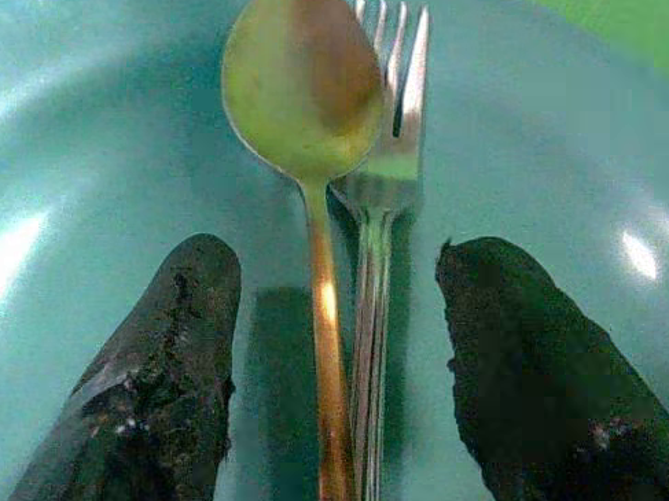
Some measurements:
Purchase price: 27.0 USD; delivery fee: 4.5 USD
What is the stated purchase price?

27.0 USD

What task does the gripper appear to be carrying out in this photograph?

Picking up cutlery

How far is the gold-toned metal spoon at (309, 151) from me, looking through this camera?

12.4 cm

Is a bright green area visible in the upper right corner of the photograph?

Yes, it is.

Can you tell me whether the spot at (507, 481) or the silver metal fork at (381, 165) is closer to the camera?

The spot at (507, 481)

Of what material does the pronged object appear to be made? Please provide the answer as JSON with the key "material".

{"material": "metal"}

